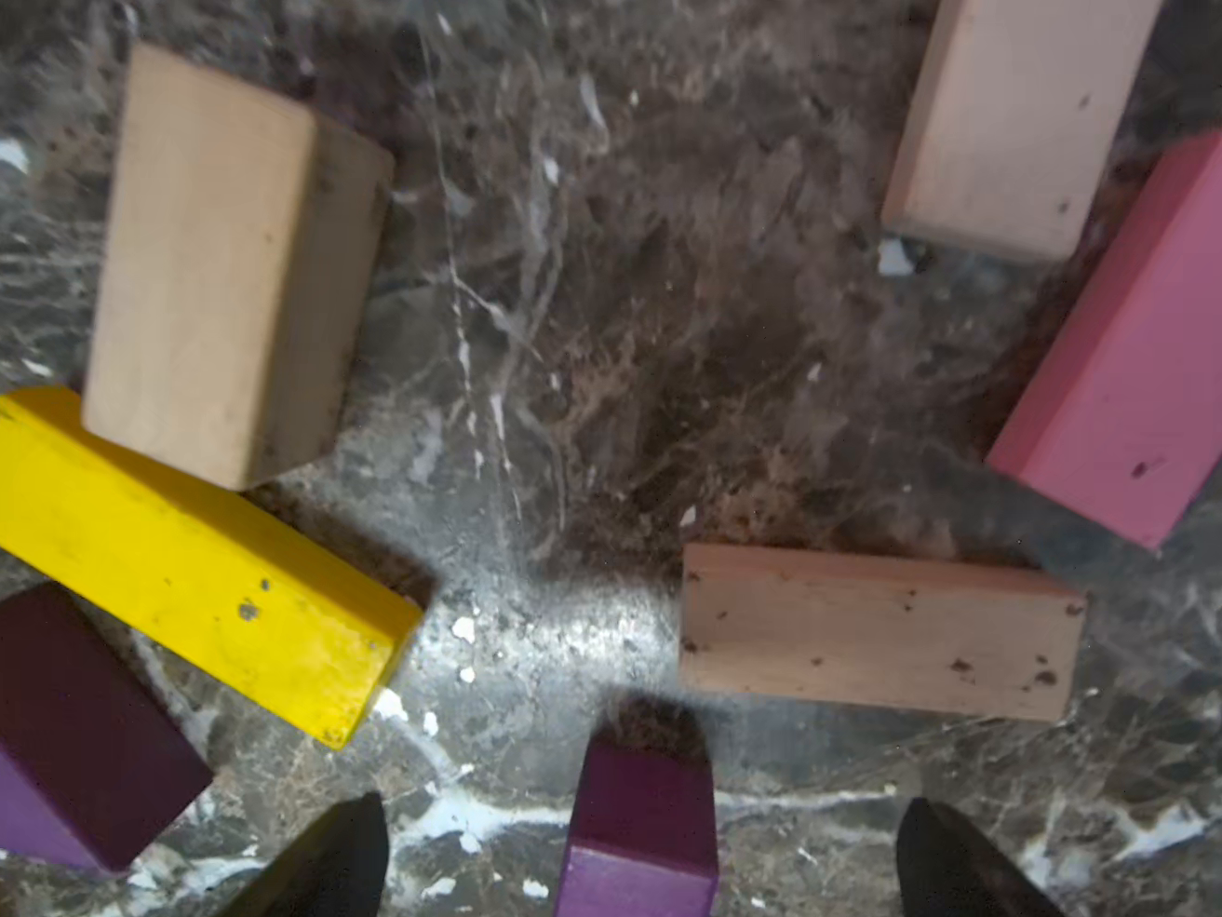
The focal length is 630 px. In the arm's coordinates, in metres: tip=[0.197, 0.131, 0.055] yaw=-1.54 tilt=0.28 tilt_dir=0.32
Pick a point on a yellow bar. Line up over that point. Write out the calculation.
Yellow bar: at (187, 563)
Where the gripper would land: (660, 669)
Offset right in the picture ≈ -0.096 m
Offset up in the picture ≈ 0.025 m
Picture right, in the arm's axes = (cos(yaw), sin(yaw)) = (cos(-1.54), sin(-1.54)) = (0.031, -1.000)
Picture up, in the arm's axes = (-sin(yaw), cos(yaw)) = (1.000, 0.031)
Move = offset right × picture right + offset up × picture up = -0.096 × (0.031, -1.000) + 0.025 × (1.000, 0.031) = (0.022, 0.097) m
Goal = tip + move = (0.197, 0.131) + (0.022, 0.097) = (0.219, 0.228) m
Length of the move = √(0.022² + 0.097²) = 0.099 m
Lined up before moving (within 0.02 m)? 0.099 ≥ 0.02, so no
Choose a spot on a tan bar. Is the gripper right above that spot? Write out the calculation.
Tan bar: at (879, 632)
Where the gripper would land: (660, 669)
Offset right in the picture ≈ 0.043 m
Offset up in the picture ≈ 0.016 m
Picture right, in the arm's axes = (cos(yaw), sin(yaw)) = (cos(-1.54), sin(-1.54)) = (0.031, -1.000)
Picture up, in the arm's axes = (-sin(yaw), cos(yaw)) = (1.000, 0.031)
Move = offset right × picture right + offset up × picture up = 0.043 × (0.031, -1.000) + 0.016 × (1.000, 0.031) = (0.017, -0.043) m
Goal = tip + move = (0.197, 0.131) + (0.017, -0.043) = (0.214, 0.088) m
Length of the move = √(0.017² + (-0.043)²) = 0.046 m
Lined up (within 0.02 m)? 0.046 ≥ 0.02, so no
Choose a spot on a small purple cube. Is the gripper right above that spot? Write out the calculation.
Small purple cube: at (635, 861)
Where the gripper would land: (660, 669)
Offset right in the picture ≈ -0.004 m
Offset up in the picture ≈ -0.022 m
Picture right, in the arm's axes = (cos(yaw), sin(yaw)) = (cos(-1.54), sin(-1.54)) = (0.031, -1.000)
Picture up, in the arm's axes = (-sin(yaw), cos(yaw)) = (1.000, 0.031)
Move = offset right × picture right + offset up × picture up = -0.004 × (0.031, -1.000) + (-0.022) × (1.000, 0.031) = (-0.022, 0.003) m
Goal = tip + move = (0.197, 0.131) + (-0.022, 0.003) = (0.175, 0.134) m
Length of the move = √((-0.022)² + 0.003²) = 0.022 m
Lined up (within 0.02 m)? 0.022 ≥ 0.02, so no
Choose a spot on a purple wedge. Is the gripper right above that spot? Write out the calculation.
Purple wedge: at (42, 727)
Where the gripper would land: (660, 669)
Offset right in the picture ≈ -0.130 m
Offset up in the picture ≈ -0.008 m
Picture right, in the arm's axes = (cos(yaw), sin(yaw)) = (cos(-1.54), sin(-1.54)) = (0.031, -1.000)
Picture up, in the arm's axes = (-sin(yaw), cos(yaw)) = (1.000, 0.031)
Move = offset right × picture right + offset up × picture up = -0.130 × (0.031, -1.000) + (-0.008) × (1.000, 0.031) = (-0.012, 0.130) m
Goal = tip + move = (0.197, 0.131) + (-0.012, 0.130) = (0.185, 0.261) m
Length of the move = √((-0.012)² + 0.130²) = 0.131 m
Lined up (within 0.02 m)? 0.131 ≥ 0.02, so no
